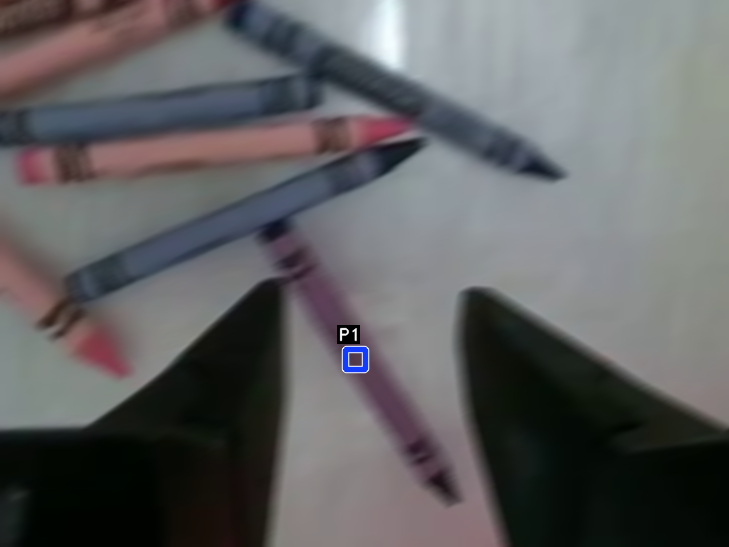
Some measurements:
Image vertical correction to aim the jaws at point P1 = Down
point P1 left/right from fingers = Left: 0.1 centimetres
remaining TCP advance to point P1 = 2.2 centimetres
